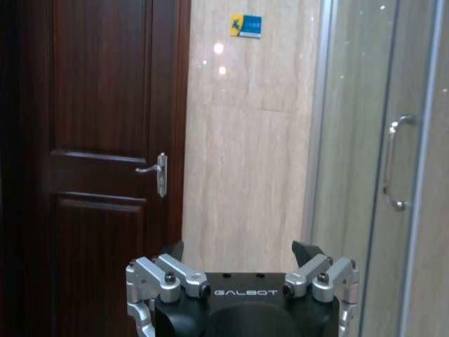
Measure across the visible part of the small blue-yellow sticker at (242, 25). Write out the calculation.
Real span ≈ 12.1 cm
Edges: (231, 24), (261, 27)
Span in the image = sqrt((261 - 231)^2 + (27 - 24)^2) = 30 px
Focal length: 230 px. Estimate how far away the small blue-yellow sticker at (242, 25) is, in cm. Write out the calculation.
Distance = focal length * real span / span in the image = 230 * 12.1 / 30 = 92.8 cm
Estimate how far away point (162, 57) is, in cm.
100.9
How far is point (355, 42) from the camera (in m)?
0.75
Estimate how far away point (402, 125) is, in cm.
51.0
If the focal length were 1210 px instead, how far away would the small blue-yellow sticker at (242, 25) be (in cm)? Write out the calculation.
Distance = focal length * real span / span in the image = 1210 * 12.1 / 30 = 488.0 cm
